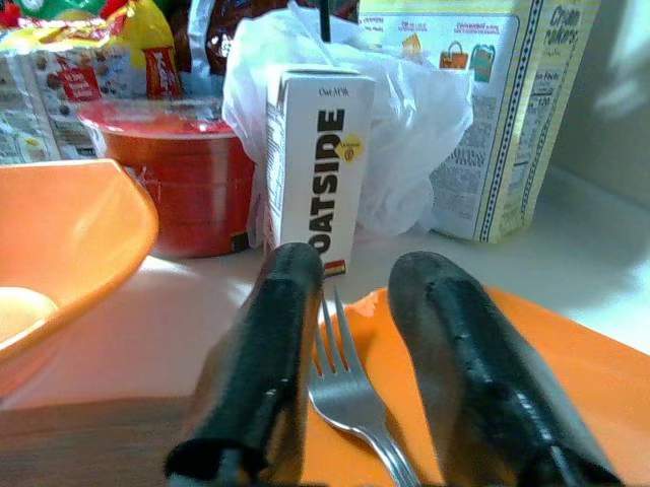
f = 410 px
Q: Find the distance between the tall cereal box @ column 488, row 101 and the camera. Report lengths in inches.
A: approximately 10 in
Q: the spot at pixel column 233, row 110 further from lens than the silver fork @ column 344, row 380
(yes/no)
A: yes
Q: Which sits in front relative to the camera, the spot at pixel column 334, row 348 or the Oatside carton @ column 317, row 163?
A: the spot at pixel column 334, row 348
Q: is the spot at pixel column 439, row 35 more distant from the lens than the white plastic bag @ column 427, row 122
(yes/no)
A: yes
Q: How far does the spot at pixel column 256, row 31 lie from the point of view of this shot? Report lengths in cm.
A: approximately 21 cm
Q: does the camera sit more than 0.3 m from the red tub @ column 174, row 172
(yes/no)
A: no
